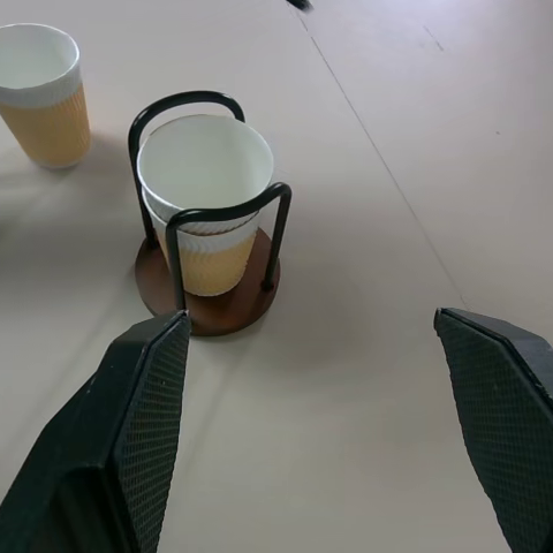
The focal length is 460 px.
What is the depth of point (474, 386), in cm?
8.6
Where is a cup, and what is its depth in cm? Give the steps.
Position in the image: (23, 63)
Edge pixels: (2, 117), (78, 65)
Span in the image = sqrt((78 - 2)^2 + (117 - 65)^2) = 92 px
Physical span ≈ 6.7 cm
Distance = focal length * physical span / span in the image = 460 * 6.7 / 92 = 33.5 cm
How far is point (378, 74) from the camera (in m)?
0.488
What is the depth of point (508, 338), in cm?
7.7
